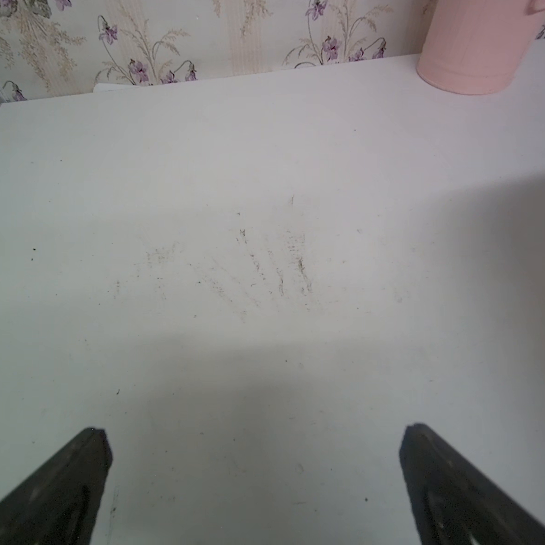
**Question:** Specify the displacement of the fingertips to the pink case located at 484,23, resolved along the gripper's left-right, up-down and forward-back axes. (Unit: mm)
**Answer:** right 192; up 140; forward 256

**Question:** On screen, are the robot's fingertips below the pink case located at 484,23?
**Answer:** yes

